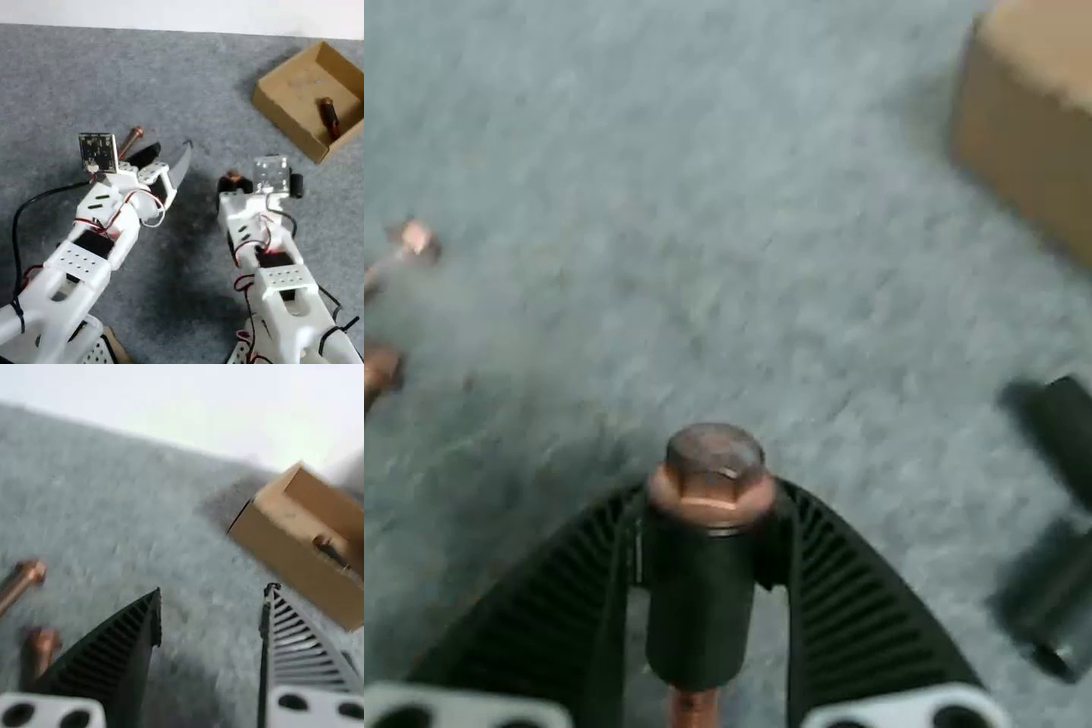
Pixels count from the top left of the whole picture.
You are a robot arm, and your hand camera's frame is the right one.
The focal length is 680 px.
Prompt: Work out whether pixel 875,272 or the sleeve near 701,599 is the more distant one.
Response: pixel 875,272

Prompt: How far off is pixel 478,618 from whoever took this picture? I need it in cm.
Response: 8.5 centimetres

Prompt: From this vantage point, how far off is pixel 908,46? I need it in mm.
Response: 293 millimetres

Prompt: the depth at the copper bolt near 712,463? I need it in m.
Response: 0.110 metres

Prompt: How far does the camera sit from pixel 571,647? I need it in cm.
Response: 8.4 centimetres

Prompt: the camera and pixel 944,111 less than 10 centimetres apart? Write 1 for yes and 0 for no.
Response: 0

